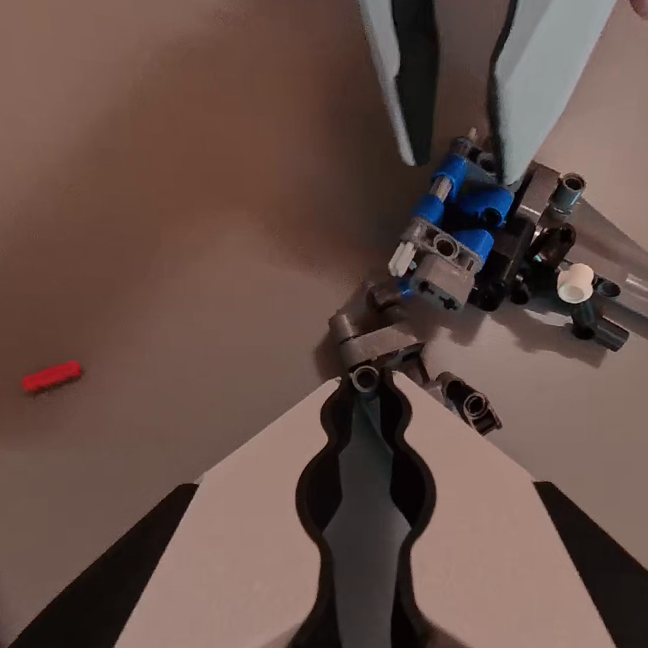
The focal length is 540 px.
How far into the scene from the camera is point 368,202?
18.0 centimetres

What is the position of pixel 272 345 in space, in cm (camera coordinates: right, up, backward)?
(-1.4, -0.9, -16.5)

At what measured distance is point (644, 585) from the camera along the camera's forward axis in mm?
66

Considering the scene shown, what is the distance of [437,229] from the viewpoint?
0.481 ft

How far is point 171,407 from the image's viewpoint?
6.25 inches

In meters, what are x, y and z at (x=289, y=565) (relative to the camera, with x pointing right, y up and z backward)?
(-0.005, -0.035, -0.073)

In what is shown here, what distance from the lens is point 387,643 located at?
0.135 metres

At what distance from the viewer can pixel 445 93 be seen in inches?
7.58

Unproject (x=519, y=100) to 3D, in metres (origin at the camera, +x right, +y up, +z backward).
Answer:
(0.044, 0.047, -0.126)

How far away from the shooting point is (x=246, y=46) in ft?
0.650

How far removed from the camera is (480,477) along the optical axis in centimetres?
9.0

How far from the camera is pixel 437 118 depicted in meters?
0.190
